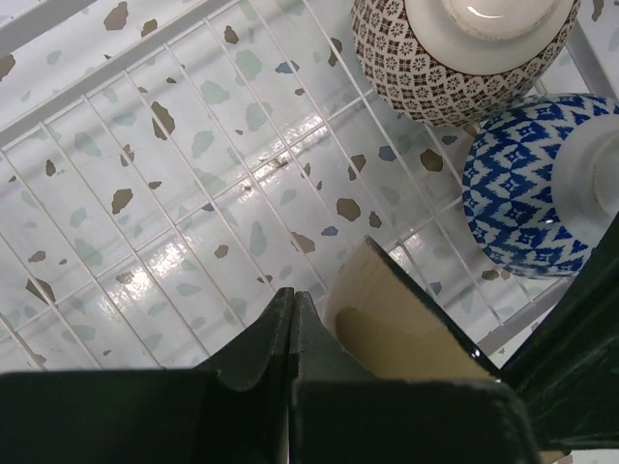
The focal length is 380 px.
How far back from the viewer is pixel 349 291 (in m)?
0.140

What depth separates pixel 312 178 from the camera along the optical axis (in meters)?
0.264

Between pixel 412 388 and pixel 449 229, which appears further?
pixel 449 229

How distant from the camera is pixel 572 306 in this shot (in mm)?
104

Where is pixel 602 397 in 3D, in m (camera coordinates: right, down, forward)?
(0.074, 0.042, 0.097)

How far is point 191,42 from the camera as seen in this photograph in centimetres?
24.8

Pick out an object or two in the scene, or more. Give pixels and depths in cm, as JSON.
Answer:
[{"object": "brown-patterned bowl", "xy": [455, 68], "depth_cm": 17.1}]

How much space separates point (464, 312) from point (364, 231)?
0.329 feet

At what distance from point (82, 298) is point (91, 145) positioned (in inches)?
3.97

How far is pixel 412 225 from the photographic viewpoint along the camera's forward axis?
27.5cm

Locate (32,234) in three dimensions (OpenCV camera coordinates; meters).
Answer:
(-0.184, 0.000, 0.242)

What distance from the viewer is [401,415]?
0.103ft

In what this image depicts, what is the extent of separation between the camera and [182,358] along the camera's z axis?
0.259m

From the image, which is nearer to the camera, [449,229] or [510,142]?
[510,142]

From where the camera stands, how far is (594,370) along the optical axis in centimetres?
9.5

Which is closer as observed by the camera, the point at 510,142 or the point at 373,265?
the point at 373,265

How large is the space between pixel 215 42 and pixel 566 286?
1.039ft

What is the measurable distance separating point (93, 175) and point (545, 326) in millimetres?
261
